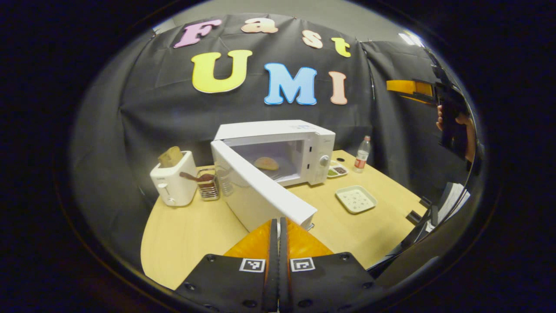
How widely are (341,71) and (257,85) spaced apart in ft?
2.237

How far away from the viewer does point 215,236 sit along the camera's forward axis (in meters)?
0.342

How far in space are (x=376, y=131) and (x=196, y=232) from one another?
1389mm

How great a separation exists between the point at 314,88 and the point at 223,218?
3.149 ft

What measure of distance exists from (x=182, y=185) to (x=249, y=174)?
1.245 feet

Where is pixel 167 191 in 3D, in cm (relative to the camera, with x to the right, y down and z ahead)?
(-41.5, 13.9, 38.4)

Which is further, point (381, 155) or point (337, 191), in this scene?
point (381, 155)

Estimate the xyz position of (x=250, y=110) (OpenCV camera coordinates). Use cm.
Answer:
(-15.1, -31.0, 72.6)

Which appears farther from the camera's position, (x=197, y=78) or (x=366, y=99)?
(x=366, y=99)

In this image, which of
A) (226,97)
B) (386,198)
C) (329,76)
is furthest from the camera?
(329,76)

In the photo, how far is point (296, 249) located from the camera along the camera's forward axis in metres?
0.081

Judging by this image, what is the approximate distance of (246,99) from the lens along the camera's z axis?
687 millimetres

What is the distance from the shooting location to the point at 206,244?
304 mm

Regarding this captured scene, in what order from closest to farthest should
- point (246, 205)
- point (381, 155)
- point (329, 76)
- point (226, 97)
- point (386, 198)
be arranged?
point (246, 205) < point (386, 198) < point (226, 97) < point (329, 76) < point (381, 155)

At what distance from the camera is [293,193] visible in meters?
0.558

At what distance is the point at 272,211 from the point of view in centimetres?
16.7

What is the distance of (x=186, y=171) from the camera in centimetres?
46.4

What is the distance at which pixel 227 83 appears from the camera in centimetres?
59.8

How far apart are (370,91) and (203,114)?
1.362 m

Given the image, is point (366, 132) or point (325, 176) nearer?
point (325, 176)

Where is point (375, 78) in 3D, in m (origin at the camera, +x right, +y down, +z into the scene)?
(0.863, -0.807, 0.780)

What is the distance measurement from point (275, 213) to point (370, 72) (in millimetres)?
1441

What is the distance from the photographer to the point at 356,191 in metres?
0.564
